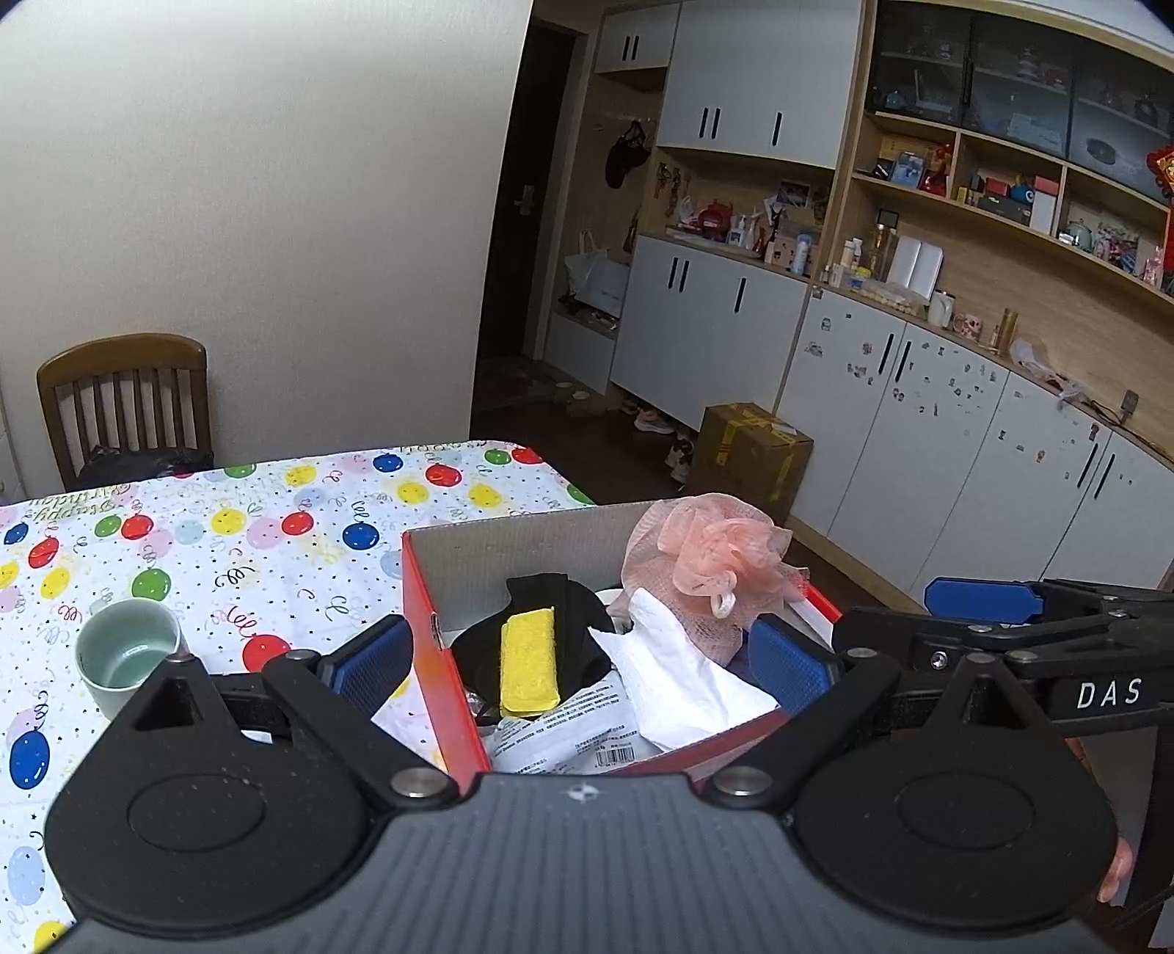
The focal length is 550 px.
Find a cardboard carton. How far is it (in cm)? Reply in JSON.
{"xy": [749, 456], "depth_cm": 192.2}
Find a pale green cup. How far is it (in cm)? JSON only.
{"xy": [125, 654], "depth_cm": 28.9}
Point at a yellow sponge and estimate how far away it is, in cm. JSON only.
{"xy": [527, 659], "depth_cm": 35.5}
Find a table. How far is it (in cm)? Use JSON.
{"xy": [221, 529], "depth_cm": 48.6}
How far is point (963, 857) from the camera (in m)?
0.037
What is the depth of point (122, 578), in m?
0.387
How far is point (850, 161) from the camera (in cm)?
161.1
